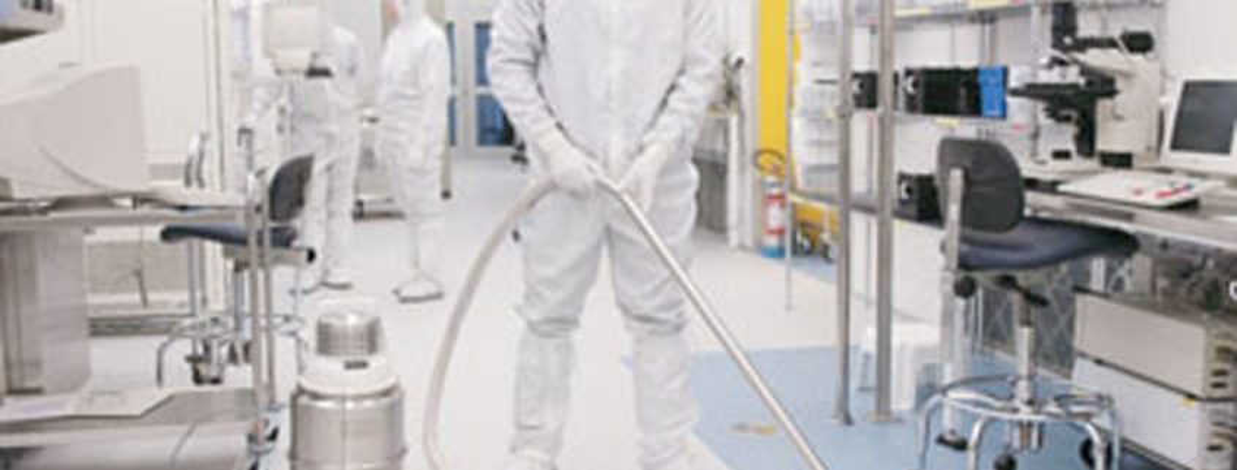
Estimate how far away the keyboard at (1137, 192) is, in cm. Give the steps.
Edge pixels: (1057, 190), (1217, 184)
True size: about 38.4 cm
Size in the image = sqrt((1217 - 1057)^2 + (190 - 184)^2) = 160 px
Focal length: about 1240 px
Depth = focal length * true size / size in the image = 1240 * 38.4 / 160 = 297.6 cm
